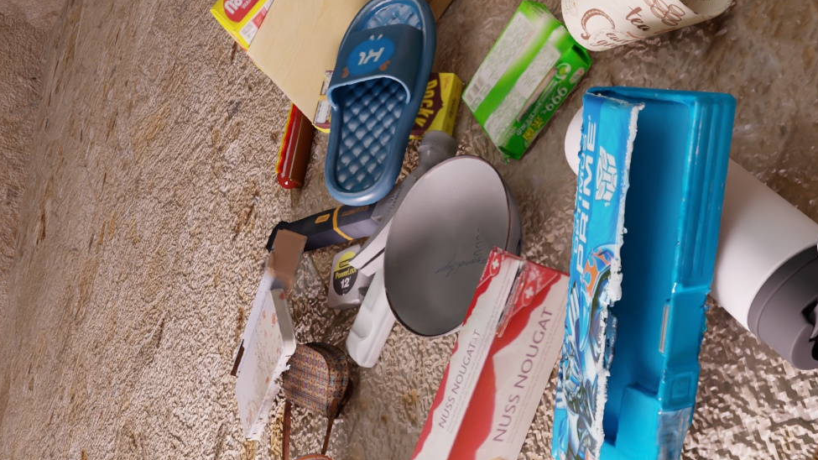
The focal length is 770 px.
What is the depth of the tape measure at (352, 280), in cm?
80.6
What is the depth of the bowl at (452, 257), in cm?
63.6
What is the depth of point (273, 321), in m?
0.793
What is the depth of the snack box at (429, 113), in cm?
76.4
